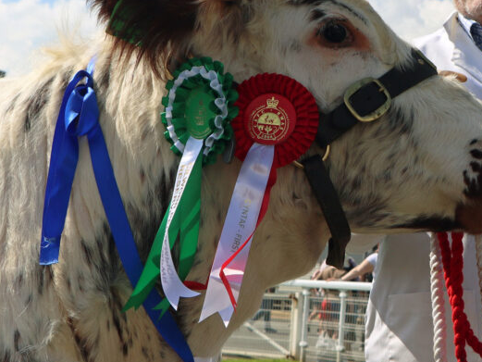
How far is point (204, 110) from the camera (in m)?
2.250
